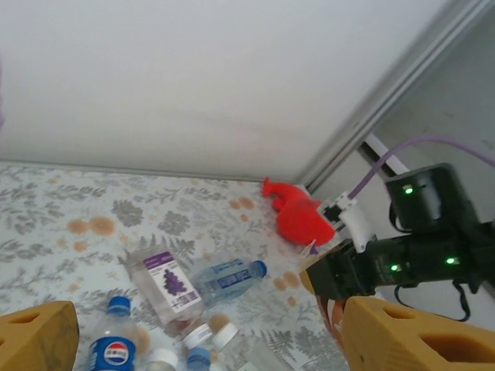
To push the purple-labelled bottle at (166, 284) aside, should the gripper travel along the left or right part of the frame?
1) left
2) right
1) left
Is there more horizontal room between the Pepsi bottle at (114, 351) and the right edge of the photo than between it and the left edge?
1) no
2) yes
2) yes
